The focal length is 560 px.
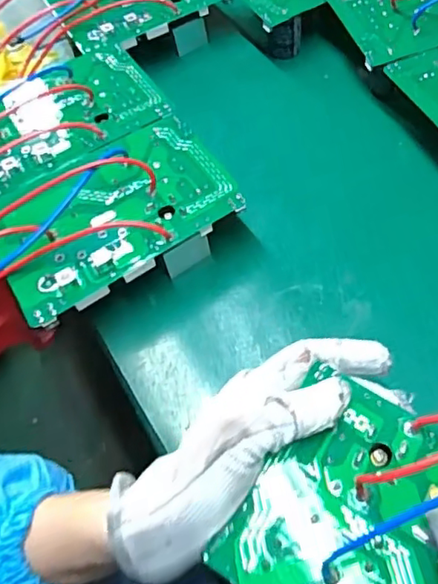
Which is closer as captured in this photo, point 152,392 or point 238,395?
point 238,395

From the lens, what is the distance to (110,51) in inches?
19.37

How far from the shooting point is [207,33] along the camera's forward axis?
56.5cm

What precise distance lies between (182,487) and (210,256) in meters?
0.188

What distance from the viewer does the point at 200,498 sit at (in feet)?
0.943

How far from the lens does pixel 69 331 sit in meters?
1.330

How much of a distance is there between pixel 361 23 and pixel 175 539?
1.368ft

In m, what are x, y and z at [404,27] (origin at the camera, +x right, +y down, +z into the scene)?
(0.165, -0.237, 0.449)

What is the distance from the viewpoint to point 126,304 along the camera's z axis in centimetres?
42.3

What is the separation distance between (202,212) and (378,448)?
0.185 meters

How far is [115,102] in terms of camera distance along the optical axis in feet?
1.516

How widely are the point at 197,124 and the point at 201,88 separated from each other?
51 millimetres

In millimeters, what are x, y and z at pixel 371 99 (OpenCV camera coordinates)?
(141, -179, 484)

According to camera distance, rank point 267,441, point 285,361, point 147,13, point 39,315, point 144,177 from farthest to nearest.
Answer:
point 147,13 > point 144,177 > point 39,315 > point 285,361 > point 267,441

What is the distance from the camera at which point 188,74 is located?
545 millimetres

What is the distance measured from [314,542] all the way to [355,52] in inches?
19.68

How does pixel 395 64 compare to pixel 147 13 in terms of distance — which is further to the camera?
pixel 147 13

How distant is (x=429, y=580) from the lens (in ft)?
0.900

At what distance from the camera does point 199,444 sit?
29.8 centimetres

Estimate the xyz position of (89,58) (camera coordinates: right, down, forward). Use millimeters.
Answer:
(-117, -210, 491)

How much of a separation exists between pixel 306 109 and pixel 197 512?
0.349 metres

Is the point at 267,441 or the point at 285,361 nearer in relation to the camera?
the point at 267,441

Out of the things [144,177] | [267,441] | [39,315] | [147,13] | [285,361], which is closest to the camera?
[267,441]
